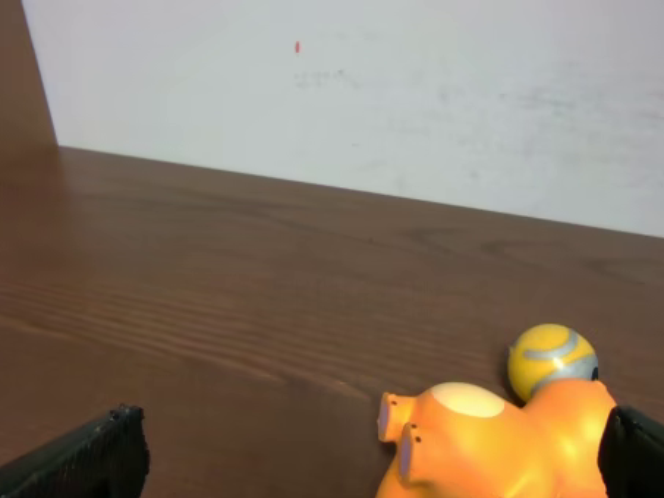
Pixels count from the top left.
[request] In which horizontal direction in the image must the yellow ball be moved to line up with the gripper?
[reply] Left
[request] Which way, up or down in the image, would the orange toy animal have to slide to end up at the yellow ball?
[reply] Up
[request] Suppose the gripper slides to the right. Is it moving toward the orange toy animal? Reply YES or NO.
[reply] YES
